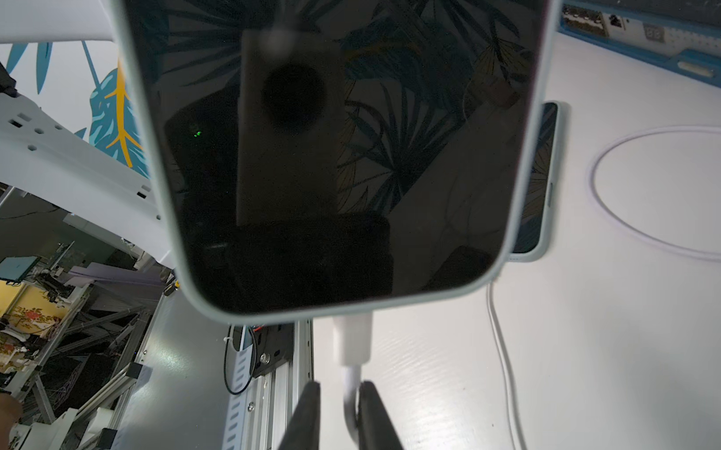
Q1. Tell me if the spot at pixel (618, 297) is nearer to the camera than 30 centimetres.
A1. Yes.

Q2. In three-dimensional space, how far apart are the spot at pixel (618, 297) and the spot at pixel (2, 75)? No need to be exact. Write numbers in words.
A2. Forty-nine centimetres.

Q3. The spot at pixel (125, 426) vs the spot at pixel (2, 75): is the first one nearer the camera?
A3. No.

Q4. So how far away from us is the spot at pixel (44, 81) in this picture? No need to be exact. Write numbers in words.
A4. Forty-nine centimetres.

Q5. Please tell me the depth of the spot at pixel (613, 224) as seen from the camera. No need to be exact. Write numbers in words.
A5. Twenty-one centimetres.

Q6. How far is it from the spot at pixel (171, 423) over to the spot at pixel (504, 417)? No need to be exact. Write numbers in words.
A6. Forty-nine centimetres.

